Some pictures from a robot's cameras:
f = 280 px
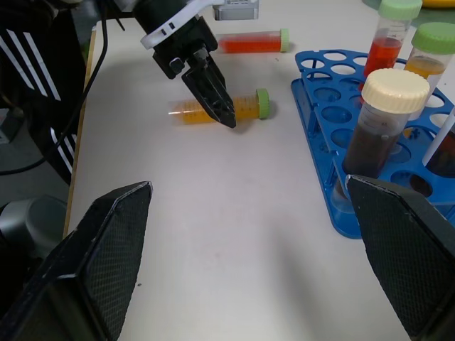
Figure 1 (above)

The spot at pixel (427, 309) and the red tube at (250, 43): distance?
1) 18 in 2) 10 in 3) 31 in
1) 18 in
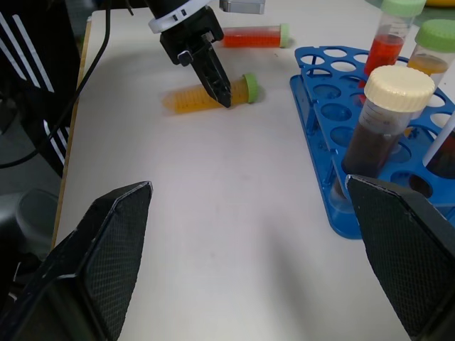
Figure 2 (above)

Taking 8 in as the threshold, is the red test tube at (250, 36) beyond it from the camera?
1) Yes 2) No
1) Yes
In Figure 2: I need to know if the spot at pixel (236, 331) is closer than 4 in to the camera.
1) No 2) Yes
1) No
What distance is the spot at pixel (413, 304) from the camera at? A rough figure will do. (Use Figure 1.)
3 in
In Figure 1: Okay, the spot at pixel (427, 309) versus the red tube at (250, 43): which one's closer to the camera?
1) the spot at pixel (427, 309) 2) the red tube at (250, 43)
1) the spot at pixel (427, 309)
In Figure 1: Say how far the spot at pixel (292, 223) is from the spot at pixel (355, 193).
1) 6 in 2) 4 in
1) 6 in
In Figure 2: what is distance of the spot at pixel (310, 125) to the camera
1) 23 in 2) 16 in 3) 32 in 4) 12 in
4) 12 in
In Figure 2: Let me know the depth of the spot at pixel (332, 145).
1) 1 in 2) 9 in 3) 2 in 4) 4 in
2) 9 in
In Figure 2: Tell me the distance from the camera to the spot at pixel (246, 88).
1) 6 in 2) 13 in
2) 13 in
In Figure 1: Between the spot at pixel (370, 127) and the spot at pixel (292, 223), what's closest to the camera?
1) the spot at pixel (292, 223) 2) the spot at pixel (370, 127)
2) the spot at pixel (370, 127)
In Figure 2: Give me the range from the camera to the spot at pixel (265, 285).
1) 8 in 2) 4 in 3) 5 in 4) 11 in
1) 8 in
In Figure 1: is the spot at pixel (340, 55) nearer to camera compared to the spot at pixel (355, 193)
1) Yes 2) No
2) No
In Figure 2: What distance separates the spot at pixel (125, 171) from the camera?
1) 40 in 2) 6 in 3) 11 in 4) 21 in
3) 11 in
